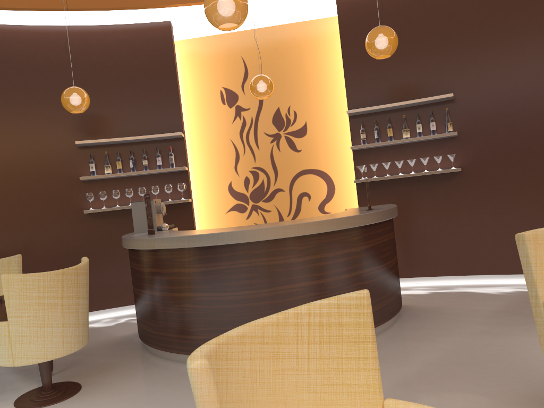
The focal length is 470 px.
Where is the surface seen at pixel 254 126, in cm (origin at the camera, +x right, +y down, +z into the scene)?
(-26, -115, 699)

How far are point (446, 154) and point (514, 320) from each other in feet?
7.42

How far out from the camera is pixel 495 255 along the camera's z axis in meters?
5.59

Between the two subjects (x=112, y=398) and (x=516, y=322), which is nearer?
(x=112, y=398)

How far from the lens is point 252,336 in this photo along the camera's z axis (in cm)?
137

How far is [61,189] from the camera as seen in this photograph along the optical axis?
236 inches

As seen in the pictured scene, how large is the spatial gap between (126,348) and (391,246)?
109 inches

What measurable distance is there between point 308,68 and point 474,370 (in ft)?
16.0

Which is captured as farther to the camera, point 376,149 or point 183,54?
point 183,54

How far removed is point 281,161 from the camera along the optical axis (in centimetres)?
696

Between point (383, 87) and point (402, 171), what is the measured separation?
1079 mm

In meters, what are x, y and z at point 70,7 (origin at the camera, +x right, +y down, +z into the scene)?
(-2.43, -2.37, 5.70)

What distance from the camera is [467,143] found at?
5.64 m

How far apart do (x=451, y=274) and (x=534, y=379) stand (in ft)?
9.44

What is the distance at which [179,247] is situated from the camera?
386 cm

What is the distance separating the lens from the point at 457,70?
5.63m

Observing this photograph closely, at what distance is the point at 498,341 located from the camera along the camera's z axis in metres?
3.71

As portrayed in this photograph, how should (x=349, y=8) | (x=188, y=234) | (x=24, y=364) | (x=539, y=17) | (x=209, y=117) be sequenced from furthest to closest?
(x=209, y=117), (x=349, y=8), (x=539, y=17), (x=188, y=234), (x=24, y=364)

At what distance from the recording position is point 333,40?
22.4ft

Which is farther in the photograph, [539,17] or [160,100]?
[160,100]

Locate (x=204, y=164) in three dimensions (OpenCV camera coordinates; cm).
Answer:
(-101, -59, 709)

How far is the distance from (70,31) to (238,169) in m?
2.86

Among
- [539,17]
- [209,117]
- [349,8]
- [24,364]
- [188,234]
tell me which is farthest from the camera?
[209,117]
